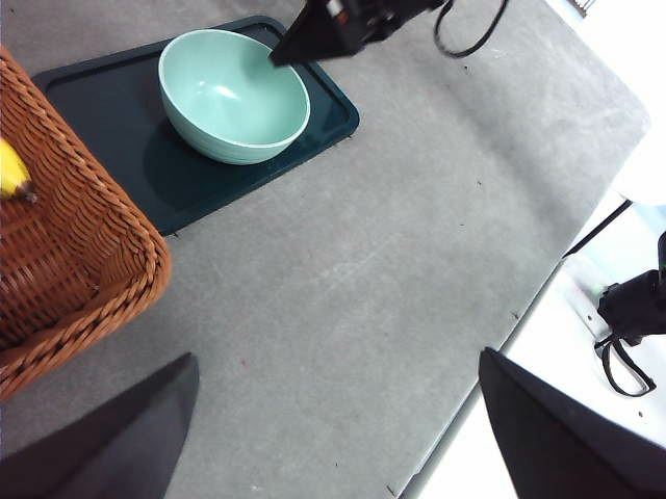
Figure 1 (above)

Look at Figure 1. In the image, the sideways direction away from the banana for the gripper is right.
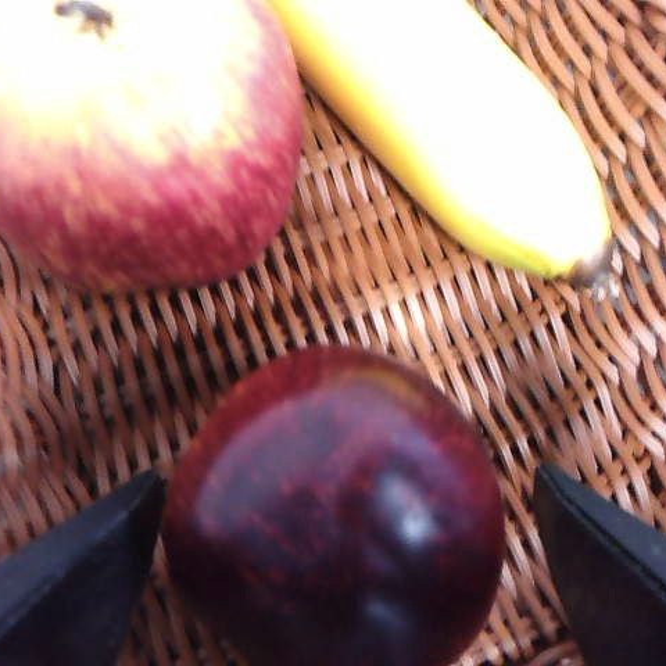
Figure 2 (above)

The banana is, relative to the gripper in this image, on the right.
